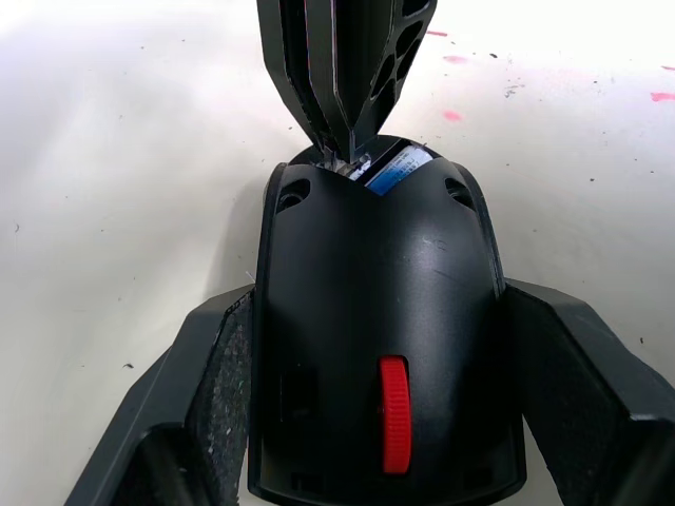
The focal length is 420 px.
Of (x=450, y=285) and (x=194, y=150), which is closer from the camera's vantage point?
(x=450, y=285)

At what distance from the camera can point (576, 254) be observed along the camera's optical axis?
0.128m

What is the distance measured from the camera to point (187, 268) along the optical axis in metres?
0.122

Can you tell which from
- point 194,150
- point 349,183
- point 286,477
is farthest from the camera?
point 194,150

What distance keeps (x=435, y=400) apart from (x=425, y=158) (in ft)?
0.202

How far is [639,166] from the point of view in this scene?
0.150 meters

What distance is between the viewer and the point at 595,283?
122 millimetres

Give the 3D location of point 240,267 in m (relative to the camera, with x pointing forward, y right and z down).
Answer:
(0.122, -0.030, 0.005)

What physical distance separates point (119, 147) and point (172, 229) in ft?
0.160

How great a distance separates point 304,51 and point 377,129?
29mm

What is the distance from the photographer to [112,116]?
6.39 inches

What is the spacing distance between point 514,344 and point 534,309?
1.4 centimetres

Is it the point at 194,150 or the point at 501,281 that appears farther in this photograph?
the point at 194,150

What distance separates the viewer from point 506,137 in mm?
160

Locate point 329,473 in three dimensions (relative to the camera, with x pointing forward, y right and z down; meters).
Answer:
(0.075, -0.002, 0.041)

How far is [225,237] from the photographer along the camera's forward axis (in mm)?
128

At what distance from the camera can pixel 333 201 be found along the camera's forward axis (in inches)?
4.24

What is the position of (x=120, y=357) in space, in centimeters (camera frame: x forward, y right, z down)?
(10.5, -5.7, 2.7)

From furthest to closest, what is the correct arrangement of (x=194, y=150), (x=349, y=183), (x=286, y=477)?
(x=194, y=150), (x=349, y=183), (x=286, y=477)

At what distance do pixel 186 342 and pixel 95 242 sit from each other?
82 mm

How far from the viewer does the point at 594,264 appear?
126mm

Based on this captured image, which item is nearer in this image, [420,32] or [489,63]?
[420,32]
